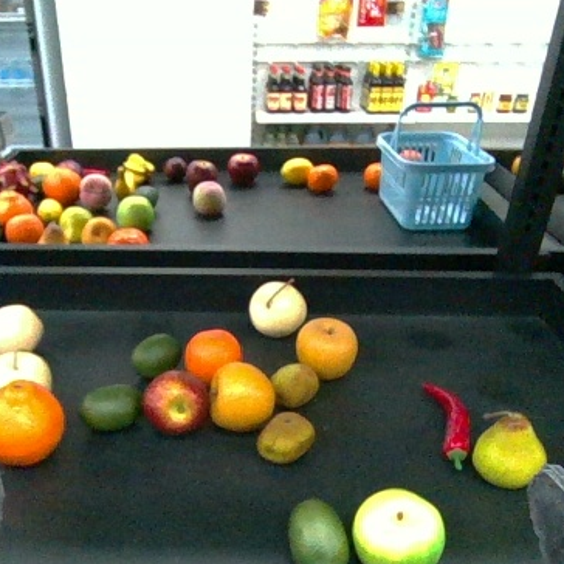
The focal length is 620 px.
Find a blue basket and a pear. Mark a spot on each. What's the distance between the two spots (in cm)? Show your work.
Blue basket: pixel (433, 175), depth: about 143.9 cm
Pear: pixel (508, 450), depth: about 66.8 cm
Offset in the image plane: about 55.3 cm
Depth offset = 143.9 - 66.8 = 77.1 cm
Straight-line distance = sqrt(offset in the image plane^2 + depth offset^2) = sqrt(55.3^2 + 77.1^2) = 94.9 cm
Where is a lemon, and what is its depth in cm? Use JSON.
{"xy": [295, 172], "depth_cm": 189.1}
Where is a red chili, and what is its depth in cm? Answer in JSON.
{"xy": [453, 420], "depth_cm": 76.4}
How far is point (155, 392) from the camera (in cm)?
74.6
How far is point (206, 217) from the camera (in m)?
1.602
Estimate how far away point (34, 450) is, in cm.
69.6
